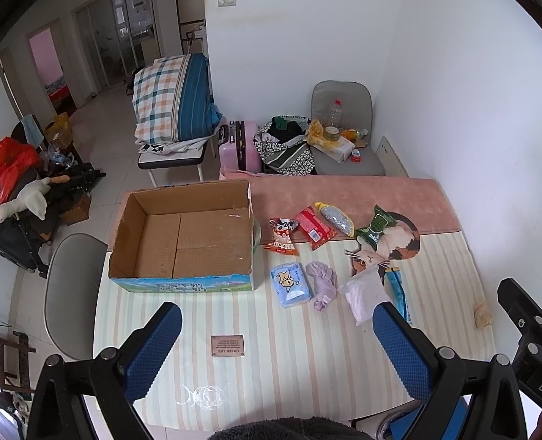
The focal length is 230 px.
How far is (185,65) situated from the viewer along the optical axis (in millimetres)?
1093

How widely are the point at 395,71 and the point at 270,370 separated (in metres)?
1.425

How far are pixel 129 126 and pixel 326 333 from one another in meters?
2.846

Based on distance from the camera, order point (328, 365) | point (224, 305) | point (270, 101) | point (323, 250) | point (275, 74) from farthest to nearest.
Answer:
point (270, 101) → point (275, 74) → point (323, 250) → point (224, 305) → point (328, 365)

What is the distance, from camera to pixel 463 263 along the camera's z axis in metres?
0.575

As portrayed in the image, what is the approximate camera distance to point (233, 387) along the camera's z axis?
403mm

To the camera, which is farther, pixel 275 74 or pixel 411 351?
pixel 275 74

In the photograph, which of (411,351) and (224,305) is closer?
(411,351)

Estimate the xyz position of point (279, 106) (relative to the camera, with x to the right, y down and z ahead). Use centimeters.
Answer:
(4.6, -68.7, 129.5)

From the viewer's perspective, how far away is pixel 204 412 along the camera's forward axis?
14.30 inches

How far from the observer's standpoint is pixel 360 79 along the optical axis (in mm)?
1116

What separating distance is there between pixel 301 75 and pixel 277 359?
1.321 meters

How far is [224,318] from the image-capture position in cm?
49.0

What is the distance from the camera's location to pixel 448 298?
511mm

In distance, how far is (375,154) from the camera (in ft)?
4.210

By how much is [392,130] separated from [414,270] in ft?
2.902

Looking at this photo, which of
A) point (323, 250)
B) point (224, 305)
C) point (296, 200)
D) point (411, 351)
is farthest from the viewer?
point (296, 200)

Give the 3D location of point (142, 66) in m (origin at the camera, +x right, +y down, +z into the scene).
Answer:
(-2.294, -2.797, 3.040)

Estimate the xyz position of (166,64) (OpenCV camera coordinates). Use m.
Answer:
(-0.642, -0.965, 1.087)

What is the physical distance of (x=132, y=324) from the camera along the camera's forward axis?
0.463 metres

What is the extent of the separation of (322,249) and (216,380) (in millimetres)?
415

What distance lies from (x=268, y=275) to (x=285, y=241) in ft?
0.301

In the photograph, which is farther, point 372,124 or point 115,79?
point 115,79
